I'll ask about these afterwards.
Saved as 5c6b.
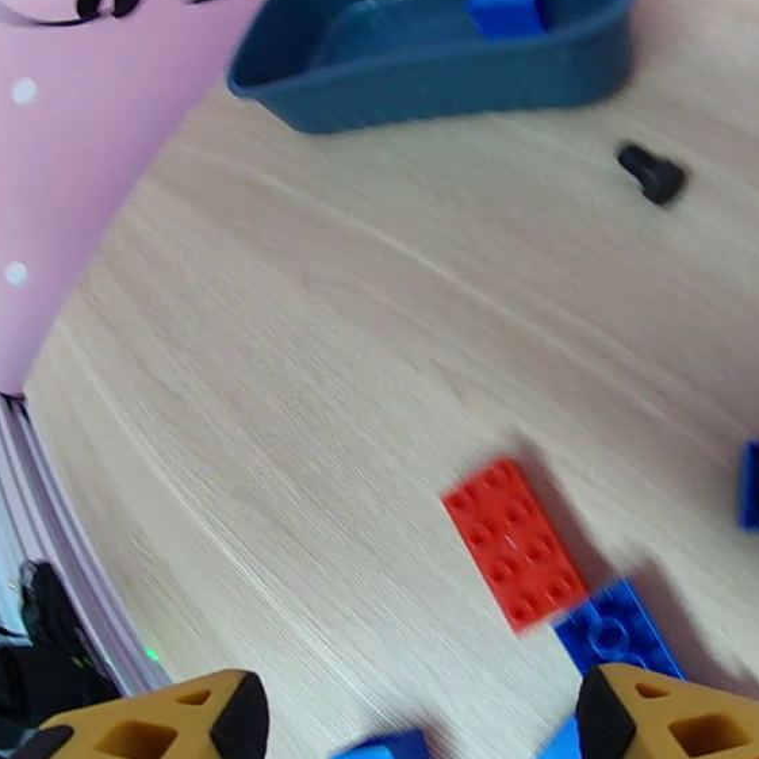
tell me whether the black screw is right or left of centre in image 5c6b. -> right
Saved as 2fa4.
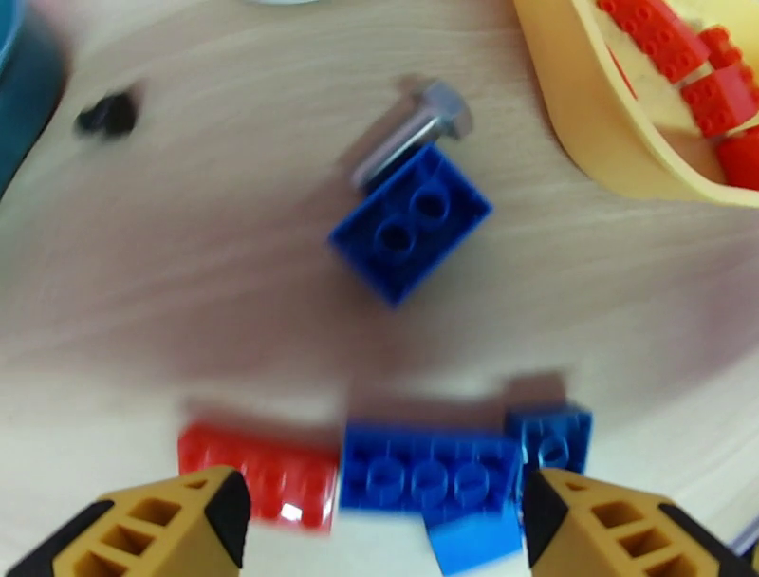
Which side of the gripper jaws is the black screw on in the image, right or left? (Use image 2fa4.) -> left
